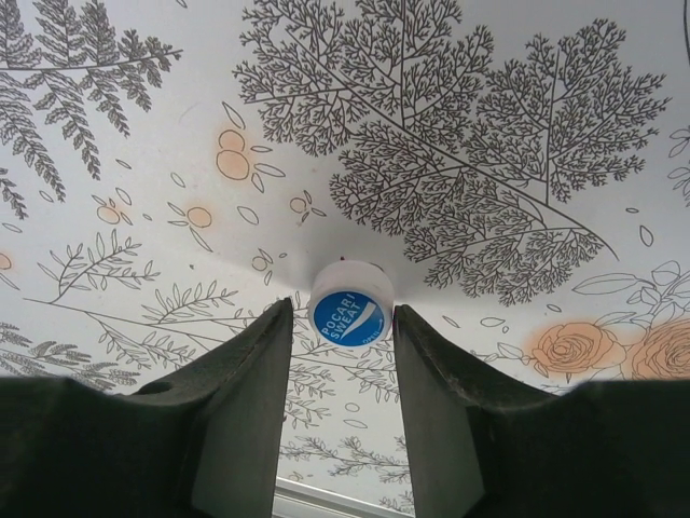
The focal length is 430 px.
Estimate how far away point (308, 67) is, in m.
0.119
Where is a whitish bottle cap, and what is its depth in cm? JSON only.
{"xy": [350, 304], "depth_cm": 13.5}
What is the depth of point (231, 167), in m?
0.137
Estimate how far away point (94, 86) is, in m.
0.128
